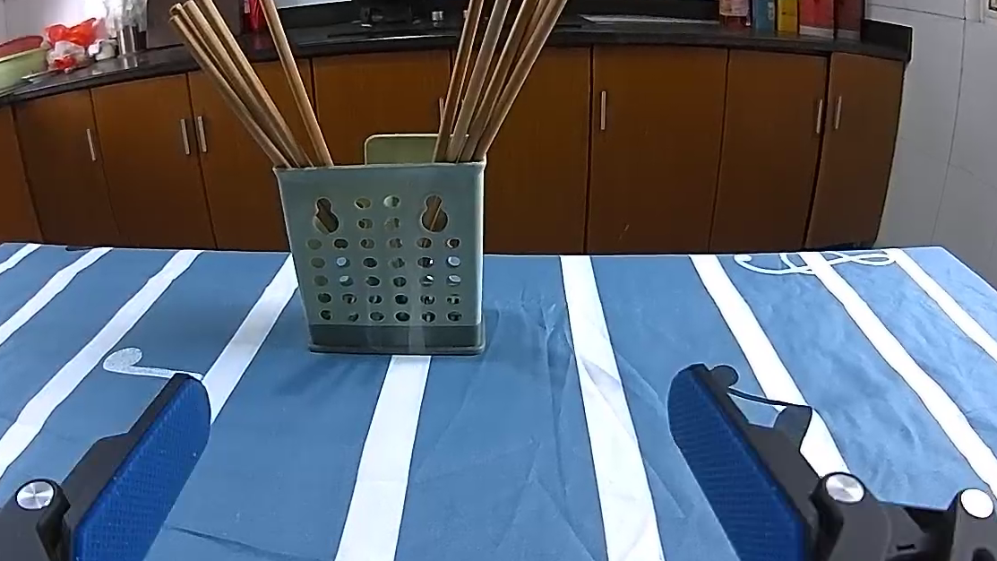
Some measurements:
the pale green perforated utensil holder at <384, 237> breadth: 126 mm
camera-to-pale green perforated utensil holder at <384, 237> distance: 351 mm
